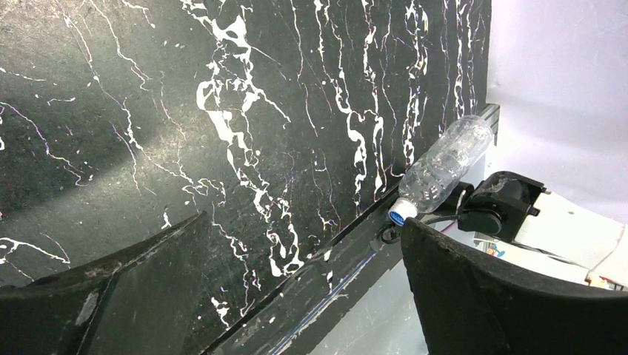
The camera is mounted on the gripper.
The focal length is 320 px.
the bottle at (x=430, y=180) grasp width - 60 millimetres
